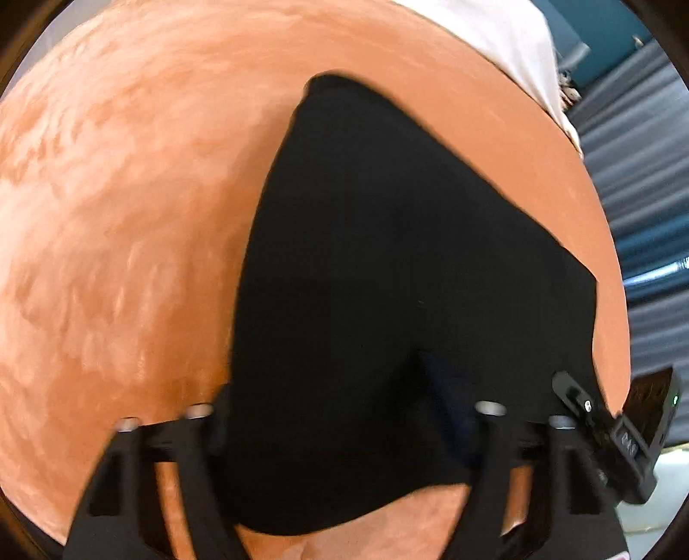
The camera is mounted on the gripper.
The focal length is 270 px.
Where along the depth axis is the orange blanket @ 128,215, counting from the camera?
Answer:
11.6 centimetres
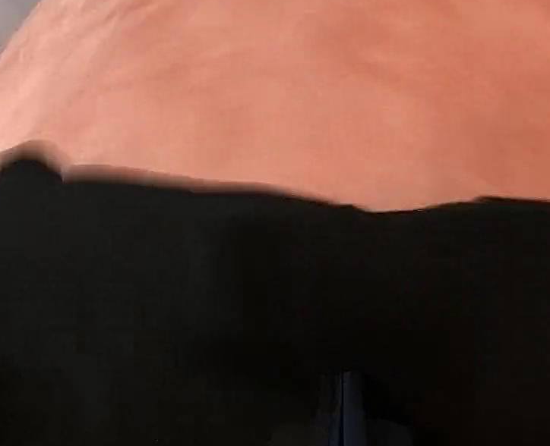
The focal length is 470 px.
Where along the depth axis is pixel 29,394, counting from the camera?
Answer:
20.0 centimetres
